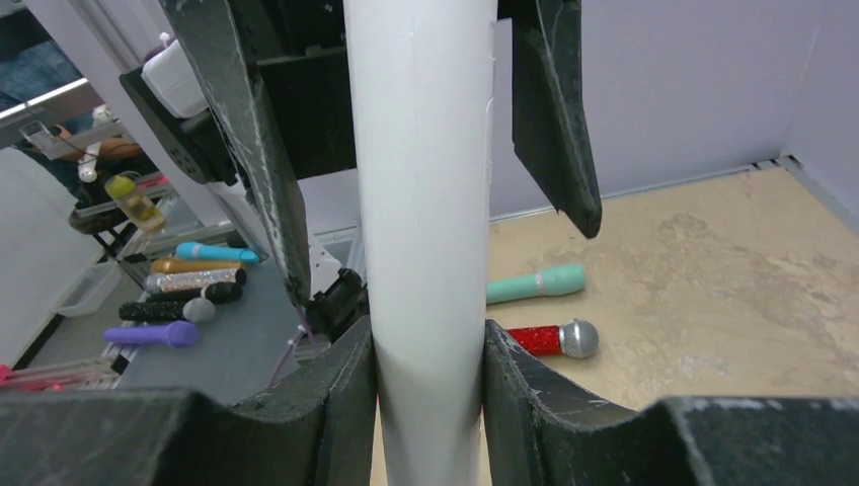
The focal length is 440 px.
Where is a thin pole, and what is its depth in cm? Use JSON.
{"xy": [418, 43], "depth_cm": 8.7}
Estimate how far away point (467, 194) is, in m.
0.100
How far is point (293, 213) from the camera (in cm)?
13.5
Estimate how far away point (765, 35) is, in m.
0.669
